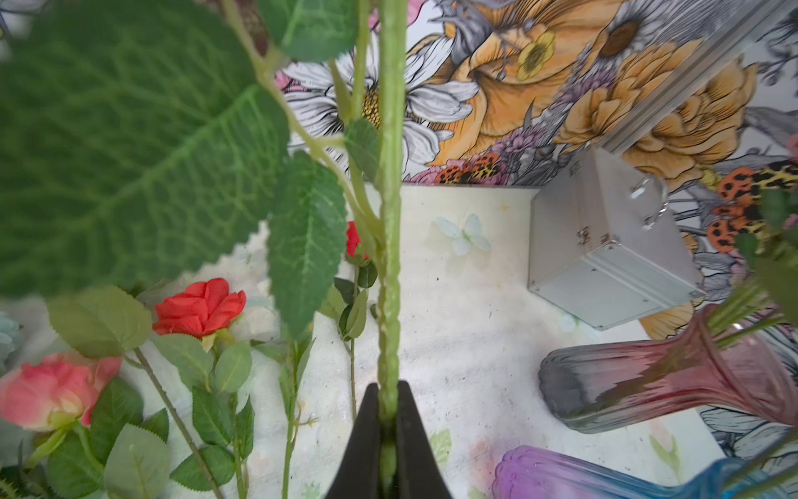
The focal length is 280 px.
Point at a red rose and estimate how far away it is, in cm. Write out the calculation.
Position in the image: (200, 310)
Opposite edges: (188, 287), (209, 334)
Apparent size = sqrt((209 - 188)**2 + (334 - 287)**2) = 51 px
Real size ~ 5.3 cm
Distance = focal length * real size / apparent size = 280 * 5.3 / 51 = 29.1 cm
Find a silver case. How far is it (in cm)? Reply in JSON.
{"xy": [616, 272], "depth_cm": 41.9}
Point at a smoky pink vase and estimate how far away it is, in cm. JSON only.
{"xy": [613, 385], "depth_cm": 34.3}
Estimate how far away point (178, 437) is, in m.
0.271
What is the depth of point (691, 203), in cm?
53.8
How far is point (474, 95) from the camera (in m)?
0.450
